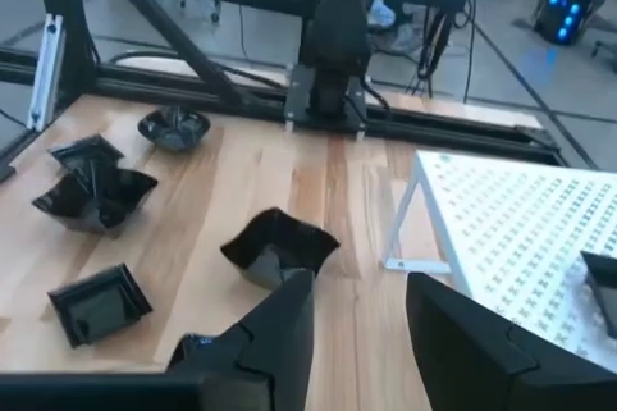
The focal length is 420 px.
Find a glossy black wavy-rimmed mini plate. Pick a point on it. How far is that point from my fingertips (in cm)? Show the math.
Where the fingertips would meet: pixel (362, 289), depth ≈ 10.9 cm
Glossy black wavy-rimmed mini plate: pixel (279, 246), depth ≈ 41.0 cm
Ahead = object depth - fingertip depth = 41.0 - 10.9 = 30.1 cm
Right of the fingertips ≈ -5.2 cm
Down from the fingertips ≈ 1.0 cm
Distance = sqrt(ahead^2 + right^2 + down^2) = sqrt(30.1^2 + (-5.2)^2 + 1.0^2) = 30.6 cm
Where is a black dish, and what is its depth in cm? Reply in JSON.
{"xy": [100, 304], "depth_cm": 34.9}
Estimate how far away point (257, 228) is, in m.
0.411
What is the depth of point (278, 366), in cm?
6.2
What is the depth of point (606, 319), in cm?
23.9
